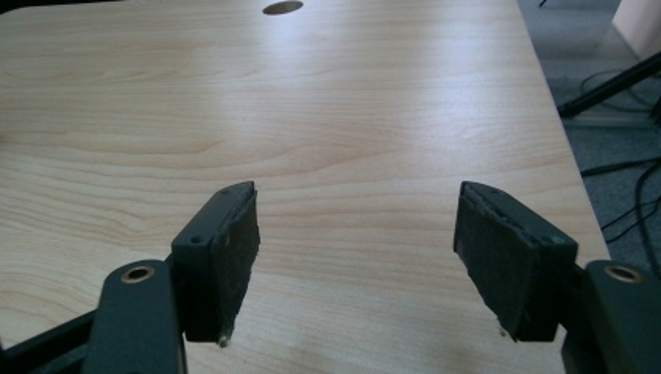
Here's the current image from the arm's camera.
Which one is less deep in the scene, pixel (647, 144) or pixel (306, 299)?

pixel (306, 299)

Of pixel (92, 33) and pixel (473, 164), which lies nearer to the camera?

pixel (473, 164)

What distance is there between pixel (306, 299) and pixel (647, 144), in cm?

160.5 cm

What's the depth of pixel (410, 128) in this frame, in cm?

20.6 cm

